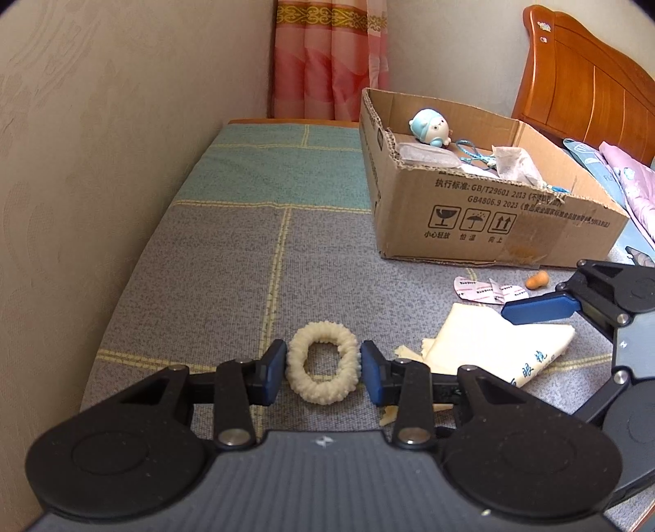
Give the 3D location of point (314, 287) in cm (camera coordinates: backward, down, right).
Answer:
(-20.0, 0.8, -0.6)

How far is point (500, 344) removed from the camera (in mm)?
147

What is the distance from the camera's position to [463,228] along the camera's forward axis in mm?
194

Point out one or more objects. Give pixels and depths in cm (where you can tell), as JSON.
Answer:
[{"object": "orange earplug", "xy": [538, 280], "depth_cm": 20.5}, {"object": "cream fuzzy hair tie", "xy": [321, 366]}, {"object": "small blue plush toy", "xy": [430, 127], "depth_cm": 32.3}, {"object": "wall", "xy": [102, 163], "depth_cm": 16.2}, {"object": "wooden headboard", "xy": [581, 82]}, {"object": "open cardboard box", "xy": [491, 220], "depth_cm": 18.7}]

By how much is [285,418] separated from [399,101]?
0.38 metres

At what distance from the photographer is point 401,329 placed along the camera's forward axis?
0.593ft

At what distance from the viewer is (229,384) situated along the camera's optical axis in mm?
86

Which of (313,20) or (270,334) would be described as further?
(313,20)

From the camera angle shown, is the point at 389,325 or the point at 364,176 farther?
the point at 364,176

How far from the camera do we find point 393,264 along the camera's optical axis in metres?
0.21

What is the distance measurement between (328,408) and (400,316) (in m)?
0.07

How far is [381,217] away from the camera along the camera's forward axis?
0.21m

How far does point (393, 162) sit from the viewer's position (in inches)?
6.65

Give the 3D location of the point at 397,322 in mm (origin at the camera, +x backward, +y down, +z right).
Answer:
(-184, 29, 46)

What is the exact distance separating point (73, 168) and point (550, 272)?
1.248 ft

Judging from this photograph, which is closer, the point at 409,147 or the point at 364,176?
the point at 409,147

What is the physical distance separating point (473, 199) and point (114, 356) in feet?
0.81

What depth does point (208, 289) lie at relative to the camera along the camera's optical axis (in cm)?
19.2
